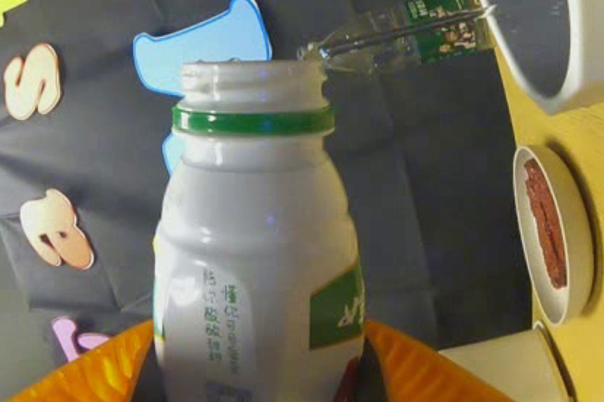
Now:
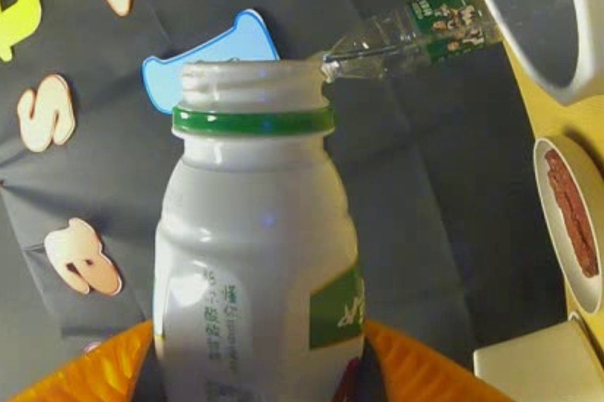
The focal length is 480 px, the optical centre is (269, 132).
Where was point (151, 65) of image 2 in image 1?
[142, 41]
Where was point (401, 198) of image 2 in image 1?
[377, 193]
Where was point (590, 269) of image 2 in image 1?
[558, 280]
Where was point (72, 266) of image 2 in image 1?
[45, 238]
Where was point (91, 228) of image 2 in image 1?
[68, 200]
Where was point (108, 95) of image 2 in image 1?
[96, 68]
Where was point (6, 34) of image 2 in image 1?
[0, 0]
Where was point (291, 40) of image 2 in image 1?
[284, 27]
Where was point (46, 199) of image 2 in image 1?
[25, 168]
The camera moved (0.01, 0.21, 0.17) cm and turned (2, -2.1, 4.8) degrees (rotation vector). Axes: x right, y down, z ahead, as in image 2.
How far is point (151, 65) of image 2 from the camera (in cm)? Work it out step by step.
Same point in image 1: (142, 41)
Lens distortion: too large to triangulate
Depth ~ 96.1 cm
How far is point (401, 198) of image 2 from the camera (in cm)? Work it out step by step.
Same point in image 1: (377, 193)
Lens distortion: too large to triangulate
Depth ~ 75.6 cm
